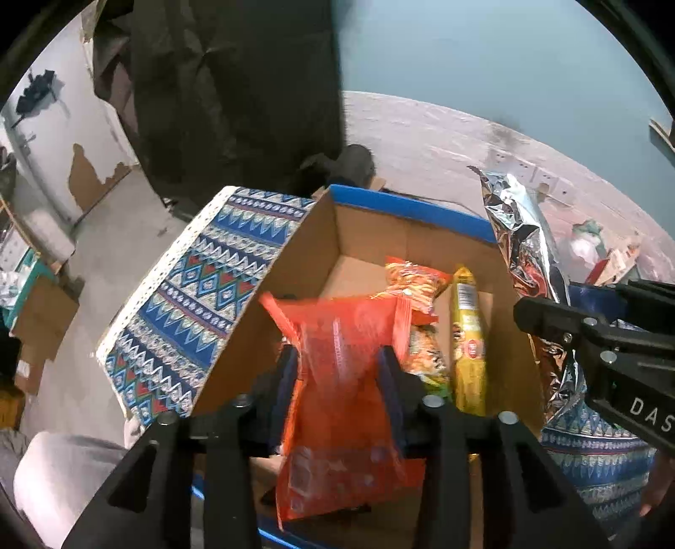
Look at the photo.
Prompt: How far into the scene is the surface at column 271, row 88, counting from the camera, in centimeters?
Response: 45.5

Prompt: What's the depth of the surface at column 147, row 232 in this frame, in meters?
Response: 1.015

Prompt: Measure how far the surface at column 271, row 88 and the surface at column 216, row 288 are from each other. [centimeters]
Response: 47.0

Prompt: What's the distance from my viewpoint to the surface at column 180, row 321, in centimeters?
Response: 30.6

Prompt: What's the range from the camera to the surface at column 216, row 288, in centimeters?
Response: 33.9

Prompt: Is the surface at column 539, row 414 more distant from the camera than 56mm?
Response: Yes.

